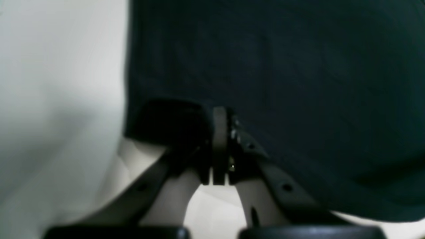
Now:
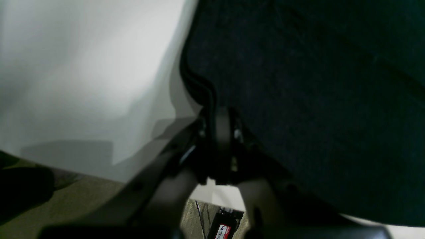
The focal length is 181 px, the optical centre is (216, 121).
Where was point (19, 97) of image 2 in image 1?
out of view
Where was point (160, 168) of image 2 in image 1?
on the gripper
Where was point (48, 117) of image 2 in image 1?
out of view
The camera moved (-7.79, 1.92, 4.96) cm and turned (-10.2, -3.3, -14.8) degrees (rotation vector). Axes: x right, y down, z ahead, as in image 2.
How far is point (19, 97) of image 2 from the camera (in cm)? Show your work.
In image 1: out of view, so can't triangulate
Depth ≈ 10.1 cm
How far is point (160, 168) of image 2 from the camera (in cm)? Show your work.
In image 1: it moves with the camera, so can't triangulate
Depth ≈ 6.9 cm
